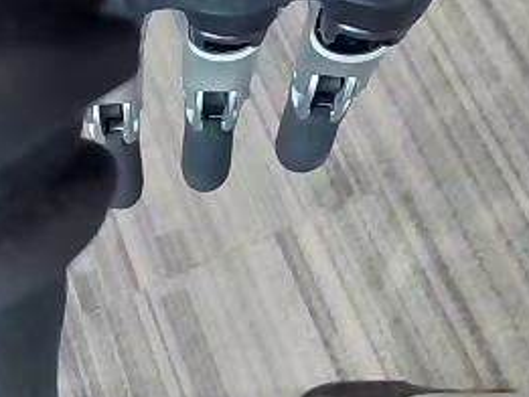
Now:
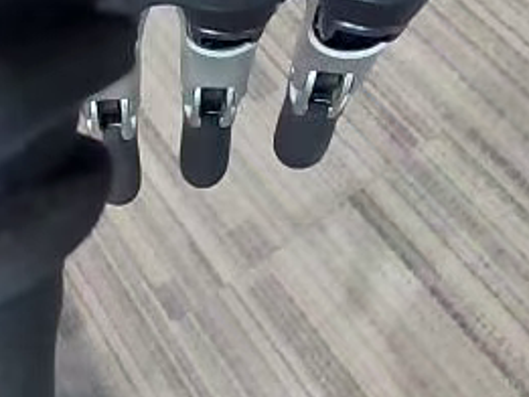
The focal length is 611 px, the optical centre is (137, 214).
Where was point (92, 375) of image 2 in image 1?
hidden
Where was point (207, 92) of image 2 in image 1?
on the gripper
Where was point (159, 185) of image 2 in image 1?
hidden
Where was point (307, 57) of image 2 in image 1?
on the gripper
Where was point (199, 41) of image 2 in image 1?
on the gripper
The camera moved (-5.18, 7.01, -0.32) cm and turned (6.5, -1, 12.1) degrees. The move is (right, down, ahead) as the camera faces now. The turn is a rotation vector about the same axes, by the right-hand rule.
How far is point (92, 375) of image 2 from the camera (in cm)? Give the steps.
In image 1: hidden, so can't triangulate
Depth by eye: about 60.9 cm
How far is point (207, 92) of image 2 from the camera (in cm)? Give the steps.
In image 1: it moves with the camera, so can't triangulate
Depth by eye: about 17.0 cm
